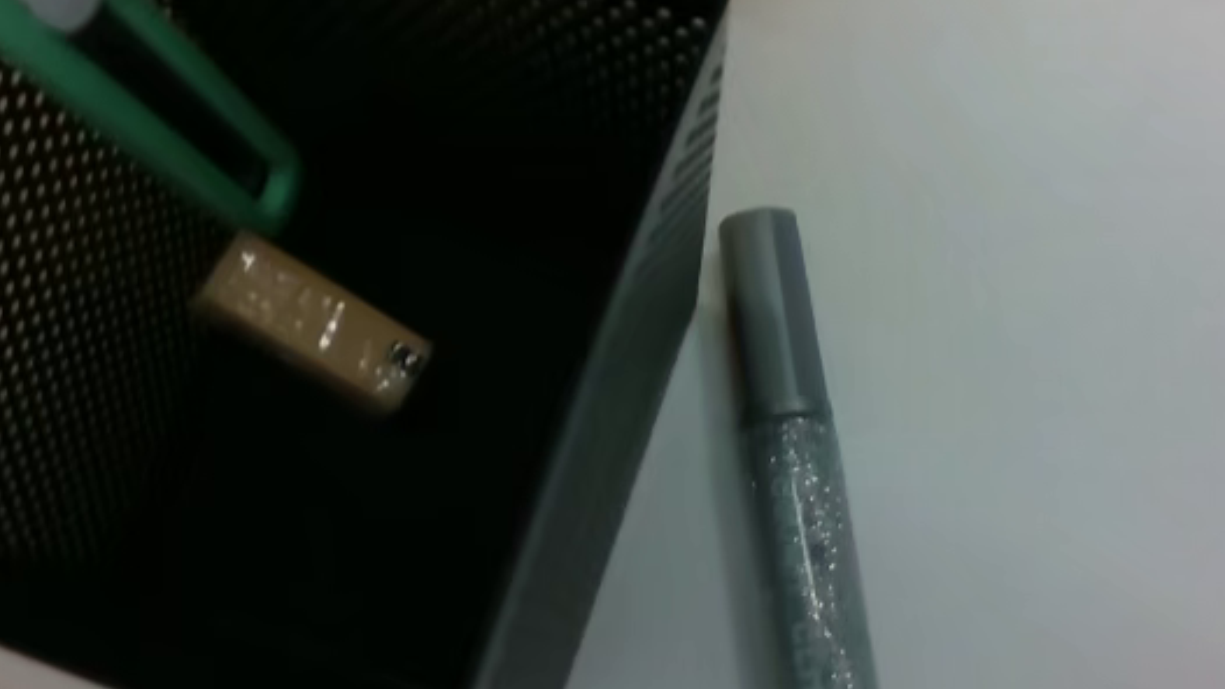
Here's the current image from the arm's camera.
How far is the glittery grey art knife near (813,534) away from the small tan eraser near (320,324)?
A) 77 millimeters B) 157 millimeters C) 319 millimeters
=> A)
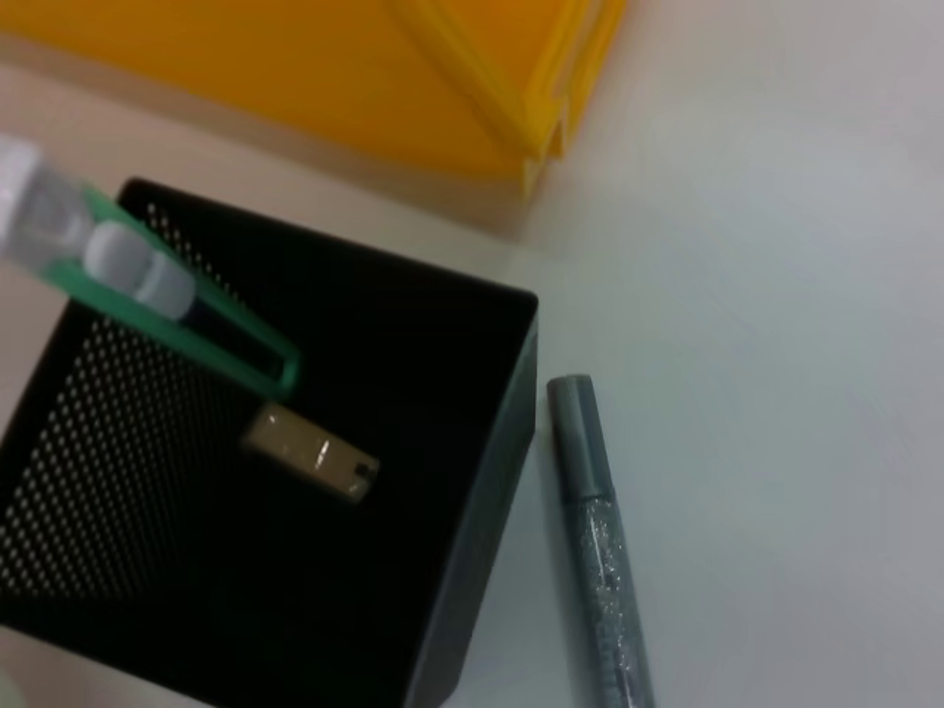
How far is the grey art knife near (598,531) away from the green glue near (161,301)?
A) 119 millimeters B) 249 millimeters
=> A)
